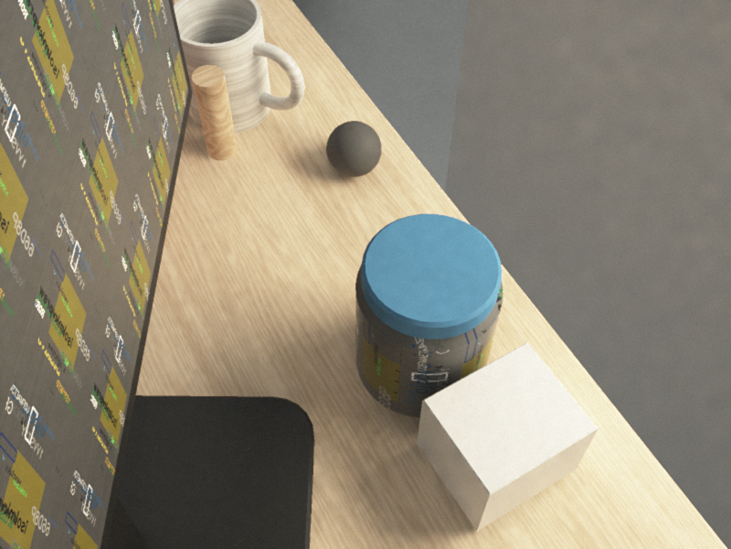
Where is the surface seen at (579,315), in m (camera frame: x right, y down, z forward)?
(0.284, 0.054, 1.099)

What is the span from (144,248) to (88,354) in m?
0.093

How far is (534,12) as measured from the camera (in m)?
0.921

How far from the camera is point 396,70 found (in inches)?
72.90

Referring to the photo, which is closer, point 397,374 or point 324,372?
point 397,374

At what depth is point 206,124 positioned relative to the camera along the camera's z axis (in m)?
0.586

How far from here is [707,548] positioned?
45.0cm

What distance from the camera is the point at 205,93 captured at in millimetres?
561

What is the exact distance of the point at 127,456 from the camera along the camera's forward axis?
46.9 centimetres

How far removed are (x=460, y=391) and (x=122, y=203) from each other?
0.198 meters

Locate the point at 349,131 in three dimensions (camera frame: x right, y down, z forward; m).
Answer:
(-0.011, -0.100, 0.577)

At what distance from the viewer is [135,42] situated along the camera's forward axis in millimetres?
391

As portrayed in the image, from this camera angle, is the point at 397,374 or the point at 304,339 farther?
the point at 304,339

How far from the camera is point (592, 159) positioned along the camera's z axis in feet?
3.061

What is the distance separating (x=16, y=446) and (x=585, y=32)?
0.747 metres

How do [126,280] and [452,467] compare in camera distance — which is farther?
[452,467]

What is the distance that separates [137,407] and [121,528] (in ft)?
0.299
